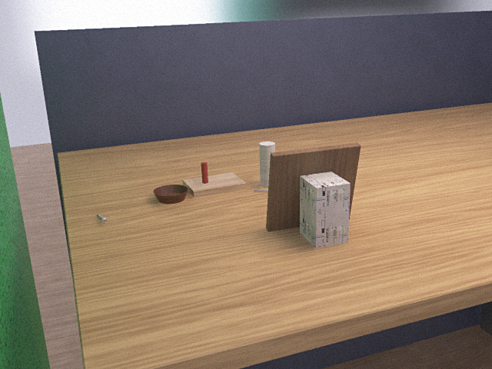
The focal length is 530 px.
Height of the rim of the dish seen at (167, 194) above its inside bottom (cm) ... 1.4cm
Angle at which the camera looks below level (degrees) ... 19 degrees
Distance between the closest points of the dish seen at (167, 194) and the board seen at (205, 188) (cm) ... 0.9cm
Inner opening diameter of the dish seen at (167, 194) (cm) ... 6.1cm
